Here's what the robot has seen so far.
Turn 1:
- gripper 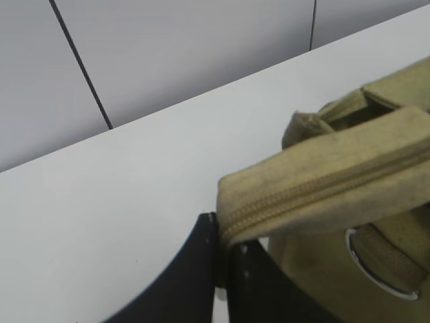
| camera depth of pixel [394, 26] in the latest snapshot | 551 millimeters |
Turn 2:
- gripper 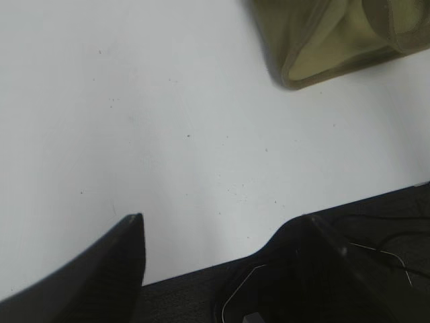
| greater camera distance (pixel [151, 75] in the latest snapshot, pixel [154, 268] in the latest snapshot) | pixel [151, 75] in the latest snapshot |
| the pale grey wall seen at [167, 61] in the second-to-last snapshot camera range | 475 millimeters |
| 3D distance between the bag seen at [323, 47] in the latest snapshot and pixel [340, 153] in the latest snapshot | 111 millimeters |
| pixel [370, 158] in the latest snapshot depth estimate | 354 millimeters |
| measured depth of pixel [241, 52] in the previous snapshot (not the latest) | 532 millimeters |
